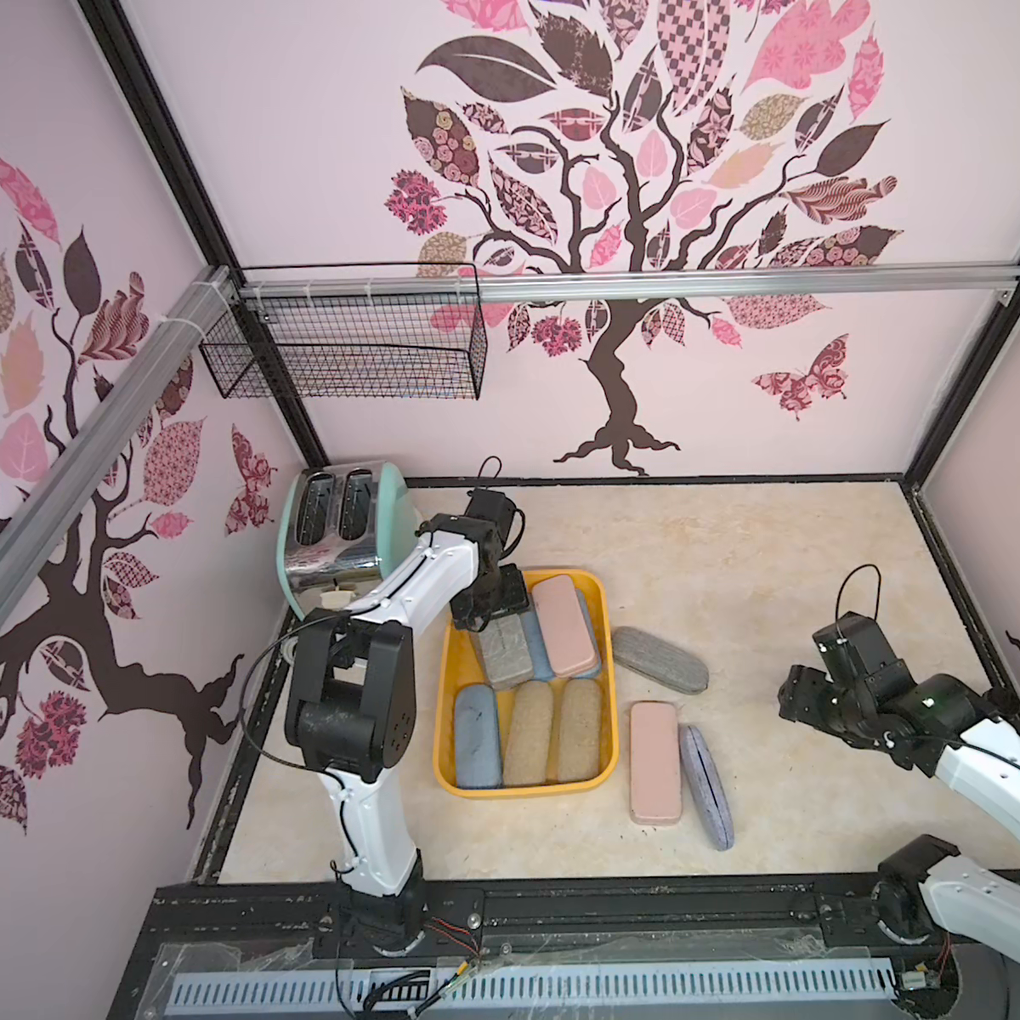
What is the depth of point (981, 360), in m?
1.042
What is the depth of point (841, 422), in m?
1.192
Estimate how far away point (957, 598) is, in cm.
110.4
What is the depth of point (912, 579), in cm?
109.4
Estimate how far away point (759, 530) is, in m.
1.163
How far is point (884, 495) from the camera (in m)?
1.223
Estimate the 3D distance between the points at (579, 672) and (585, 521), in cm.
34.6
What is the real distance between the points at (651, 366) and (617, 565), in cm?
36.0
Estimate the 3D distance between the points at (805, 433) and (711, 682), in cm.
54.6
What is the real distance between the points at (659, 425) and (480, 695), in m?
0.613
